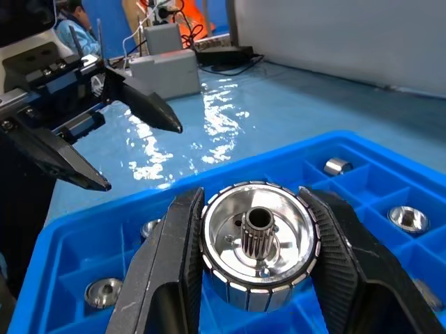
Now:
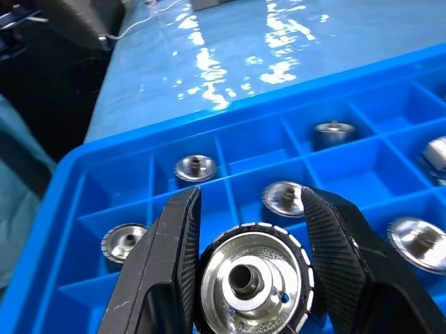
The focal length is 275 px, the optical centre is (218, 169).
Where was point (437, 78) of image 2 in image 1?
[316, 156]
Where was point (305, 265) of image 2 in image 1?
moved
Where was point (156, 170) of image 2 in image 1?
[124, 233]
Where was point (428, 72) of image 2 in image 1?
[309, 153]
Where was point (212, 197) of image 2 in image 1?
hidden
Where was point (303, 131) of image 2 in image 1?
hidden
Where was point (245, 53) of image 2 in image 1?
[187, 140]
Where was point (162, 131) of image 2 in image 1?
[130, 202]
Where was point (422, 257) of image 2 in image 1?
hidden
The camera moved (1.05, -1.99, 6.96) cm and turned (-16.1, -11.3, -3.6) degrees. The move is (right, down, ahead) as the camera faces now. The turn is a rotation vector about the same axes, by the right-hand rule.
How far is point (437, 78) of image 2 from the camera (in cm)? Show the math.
In image 1: (316, 156)
Lens distortion: too large to triangulate
Depth by eye ≈ 19.8 cm
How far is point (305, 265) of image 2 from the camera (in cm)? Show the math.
In image 1: it moved, so can't triangulate
Depth by eye ≈ 8.1 cm
